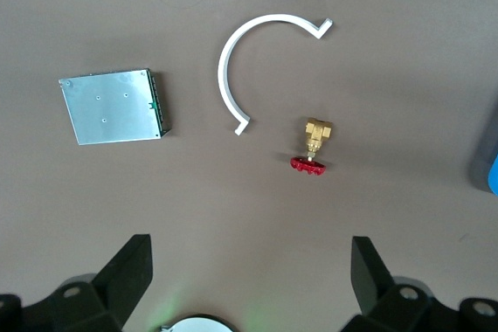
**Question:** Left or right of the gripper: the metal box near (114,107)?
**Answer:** left

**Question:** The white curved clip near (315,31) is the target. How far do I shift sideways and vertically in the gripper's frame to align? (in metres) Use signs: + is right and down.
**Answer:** [0.064, -0.159]

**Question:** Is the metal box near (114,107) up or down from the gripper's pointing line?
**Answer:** up

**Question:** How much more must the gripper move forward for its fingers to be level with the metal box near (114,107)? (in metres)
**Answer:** 0.313

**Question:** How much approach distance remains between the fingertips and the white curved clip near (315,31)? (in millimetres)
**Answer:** 280

